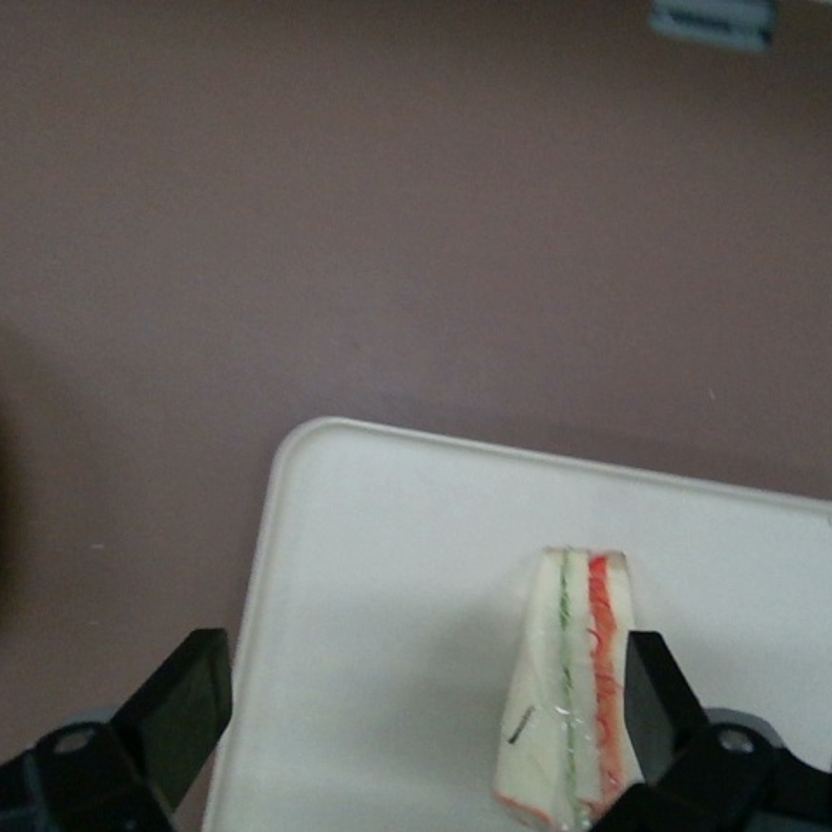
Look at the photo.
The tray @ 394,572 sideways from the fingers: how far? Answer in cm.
3.7 cm to the left
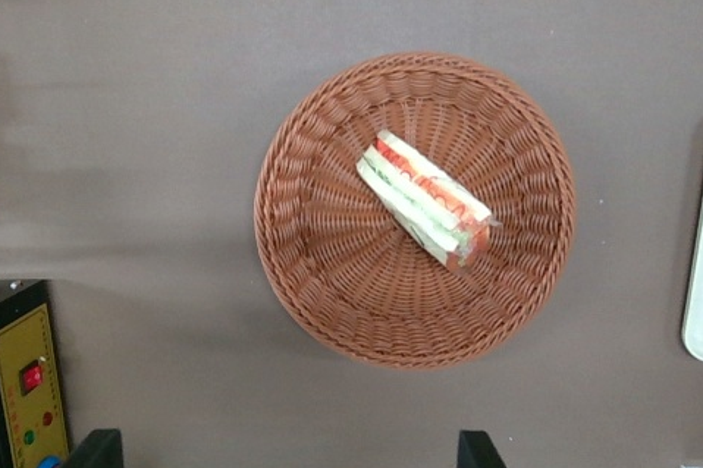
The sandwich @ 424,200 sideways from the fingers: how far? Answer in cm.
8.8 cm to the right
